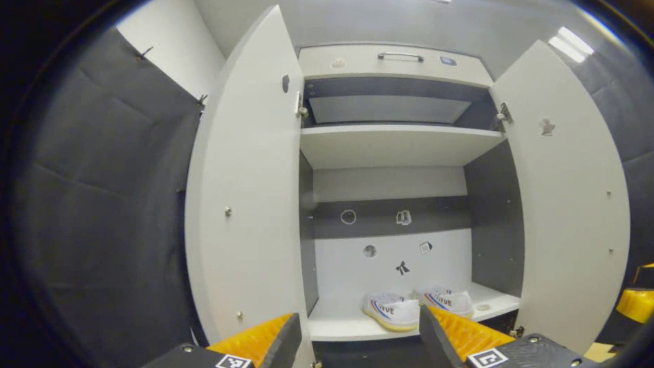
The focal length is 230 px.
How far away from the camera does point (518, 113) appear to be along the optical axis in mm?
334

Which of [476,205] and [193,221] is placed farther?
[476,205]

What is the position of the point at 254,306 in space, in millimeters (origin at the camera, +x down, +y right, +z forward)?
(133, -76, 177)

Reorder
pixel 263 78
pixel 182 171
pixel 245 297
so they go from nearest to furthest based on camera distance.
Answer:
pixel 245 297 < pixel 263 78 < pixel 182 171

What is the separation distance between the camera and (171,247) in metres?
0.80

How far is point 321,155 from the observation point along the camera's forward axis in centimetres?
62.1

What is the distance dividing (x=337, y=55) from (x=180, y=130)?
0.97 meters

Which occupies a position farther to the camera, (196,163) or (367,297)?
(367,297)

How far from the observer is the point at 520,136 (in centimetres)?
34.3

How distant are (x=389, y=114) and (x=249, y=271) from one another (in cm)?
66.2

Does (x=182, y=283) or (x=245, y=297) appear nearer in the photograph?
(x=245, y=297)

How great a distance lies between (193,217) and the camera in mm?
128

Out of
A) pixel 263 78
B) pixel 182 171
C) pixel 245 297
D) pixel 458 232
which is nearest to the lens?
pixel 245 297

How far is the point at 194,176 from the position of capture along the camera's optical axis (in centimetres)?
13.6

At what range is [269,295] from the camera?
22.2 centimetres

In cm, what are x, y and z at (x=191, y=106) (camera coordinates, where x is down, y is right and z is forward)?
(-54.5, -84.8, 109.8)

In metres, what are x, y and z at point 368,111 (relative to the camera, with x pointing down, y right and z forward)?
(-0.265, 0.125, 0.667)

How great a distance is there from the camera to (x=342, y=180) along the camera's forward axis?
0.74 m

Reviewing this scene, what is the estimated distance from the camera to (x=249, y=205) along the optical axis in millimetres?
212

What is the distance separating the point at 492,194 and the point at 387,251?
0.39 m

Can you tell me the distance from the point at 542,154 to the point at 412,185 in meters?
0.46

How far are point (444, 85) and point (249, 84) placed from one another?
19.59 inches

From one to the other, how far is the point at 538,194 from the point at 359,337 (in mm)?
505
